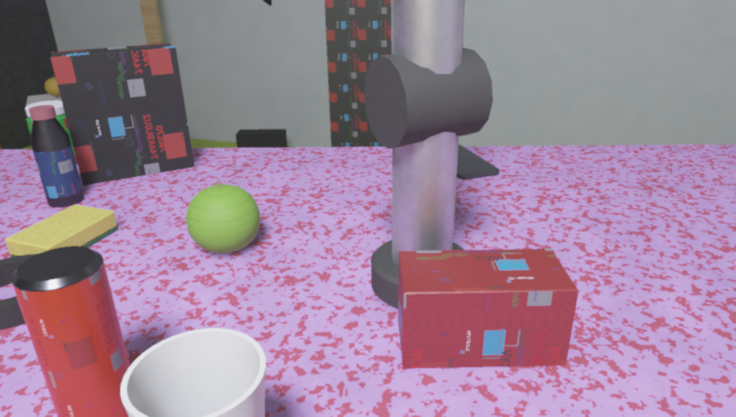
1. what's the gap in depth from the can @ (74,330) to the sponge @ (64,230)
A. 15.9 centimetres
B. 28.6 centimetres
B
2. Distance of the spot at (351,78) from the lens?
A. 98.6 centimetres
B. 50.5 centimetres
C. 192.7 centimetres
C
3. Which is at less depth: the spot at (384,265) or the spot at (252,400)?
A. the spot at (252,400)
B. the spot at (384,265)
A
